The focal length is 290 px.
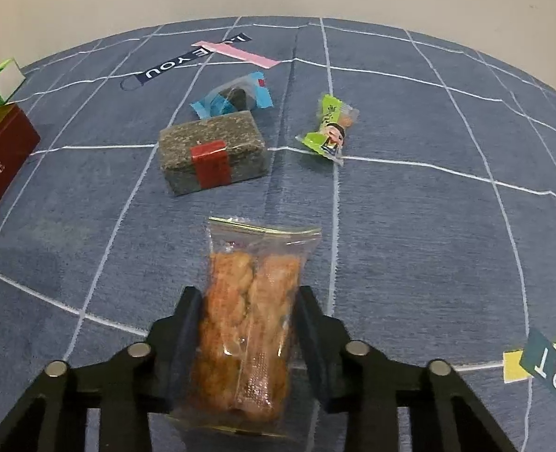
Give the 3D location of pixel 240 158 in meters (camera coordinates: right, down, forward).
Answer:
(-0.020, -0.037, 0.152)

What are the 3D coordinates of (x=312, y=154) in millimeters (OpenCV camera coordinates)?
(22, -45, 178)

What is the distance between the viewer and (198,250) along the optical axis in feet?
0.469

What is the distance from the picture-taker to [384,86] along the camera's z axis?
0.226 m

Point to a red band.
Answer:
(213,158)

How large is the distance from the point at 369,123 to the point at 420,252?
104 millimetres

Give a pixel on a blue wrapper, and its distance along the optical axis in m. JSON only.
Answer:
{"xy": [232, 98], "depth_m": 0.180}

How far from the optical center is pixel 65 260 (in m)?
0.138

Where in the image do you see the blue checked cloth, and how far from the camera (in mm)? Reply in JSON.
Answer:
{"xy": [412, 231], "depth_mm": 148}

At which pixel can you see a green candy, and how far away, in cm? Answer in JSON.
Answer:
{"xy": [330, 128], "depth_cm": 16.6}

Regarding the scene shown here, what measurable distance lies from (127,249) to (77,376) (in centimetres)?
9.4

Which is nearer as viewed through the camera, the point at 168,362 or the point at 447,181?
the point at 168,362

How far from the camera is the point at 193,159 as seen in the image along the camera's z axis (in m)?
0.144

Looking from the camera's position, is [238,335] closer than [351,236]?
Yes

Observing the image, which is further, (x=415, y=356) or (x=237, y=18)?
(x=237, y=18)

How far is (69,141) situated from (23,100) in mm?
234

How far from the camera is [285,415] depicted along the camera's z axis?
10.1 cm

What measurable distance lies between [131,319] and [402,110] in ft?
0.781

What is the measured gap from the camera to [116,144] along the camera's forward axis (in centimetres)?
19.2

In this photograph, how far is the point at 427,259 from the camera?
13.8 cm

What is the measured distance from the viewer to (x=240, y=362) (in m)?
0.093
